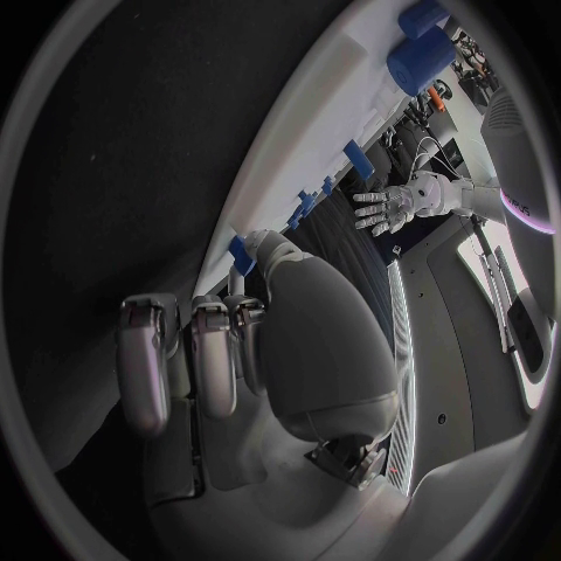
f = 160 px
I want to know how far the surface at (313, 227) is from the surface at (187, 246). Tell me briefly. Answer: My estimate is 1203 mm.
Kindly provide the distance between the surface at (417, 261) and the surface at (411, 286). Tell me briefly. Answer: My estimate is 604 mm.
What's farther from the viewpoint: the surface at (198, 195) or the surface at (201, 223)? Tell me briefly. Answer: The surface at (201, 223) sits farther back.
